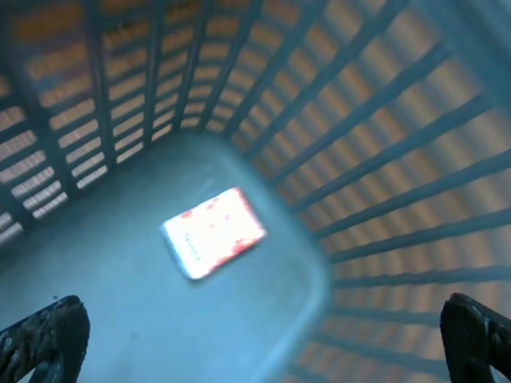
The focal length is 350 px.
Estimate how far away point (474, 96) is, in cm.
17.0
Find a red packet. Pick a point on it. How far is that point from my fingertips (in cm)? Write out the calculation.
Where the fingertips would meet: pixel (263, 314), depth: about 9.5 cm
Red packet: pixel (215, 230), depth: about 29.6 cm
Ahead = object depth - fingertip depth = 29.6 - 9.5 = 20.1 cm
Right of the fingertips: about -4.3 cm
Down from the fingertips: about -0.1 cm
Straight-line distance = sqrt(ahead^2 + right^2 + down^2) = sqrt(20.1^2 + (-4.3)^2 + (-0.1)^2) = 20.6 cm
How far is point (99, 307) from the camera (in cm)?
25.9
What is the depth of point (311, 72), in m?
0.219
